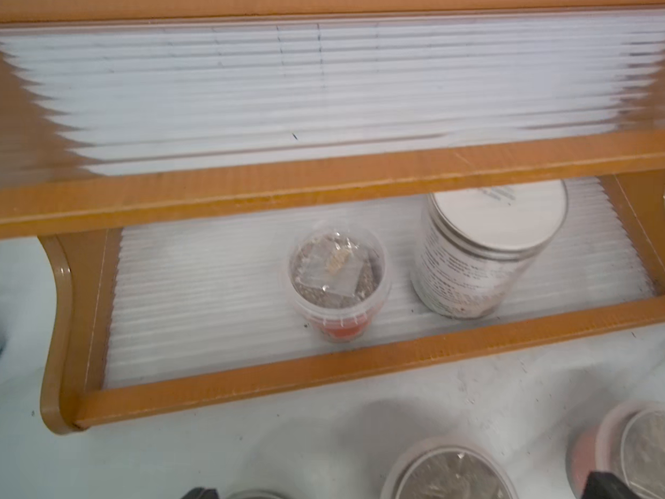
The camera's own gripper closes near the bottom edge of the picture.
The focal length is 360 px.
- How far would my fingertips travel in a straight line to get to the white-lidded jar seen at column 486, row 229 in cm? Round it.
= 15
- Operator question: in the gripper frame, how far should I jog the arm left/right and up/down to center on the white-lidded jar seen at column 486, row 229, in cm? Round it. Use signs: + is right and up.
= [6, 3]
